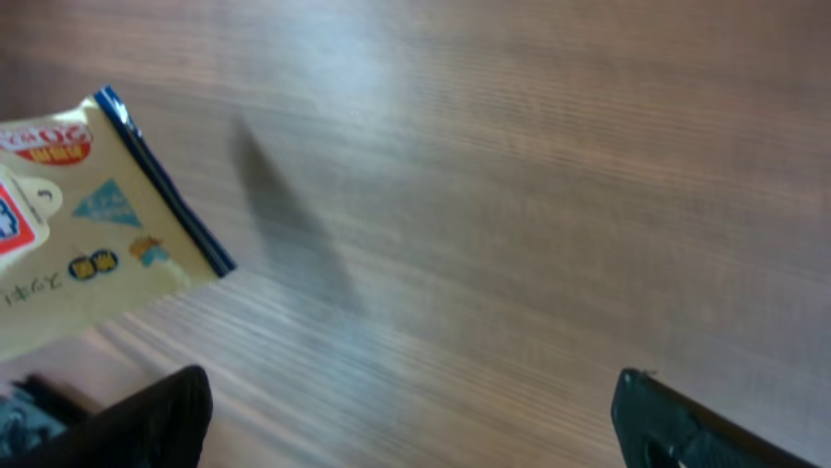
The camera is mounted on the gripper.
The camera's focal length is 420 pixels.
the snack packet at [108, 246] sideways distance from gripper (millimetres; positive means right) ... -164
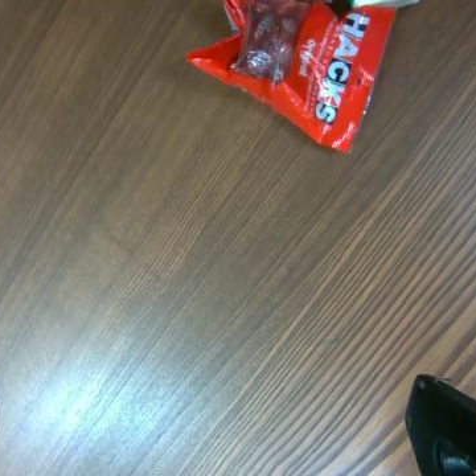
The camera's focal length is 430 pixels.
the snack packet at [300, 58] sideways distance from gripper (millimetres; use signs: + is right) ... +80
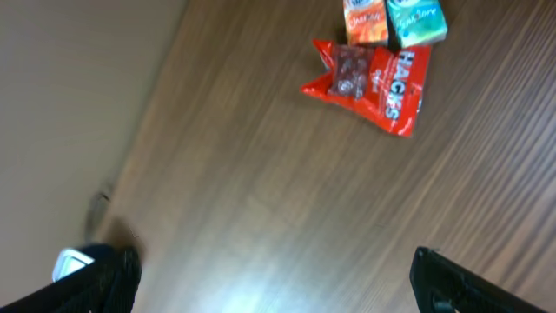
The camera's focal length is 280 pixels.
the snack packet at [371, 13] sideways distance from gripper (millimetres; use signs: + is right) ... +126
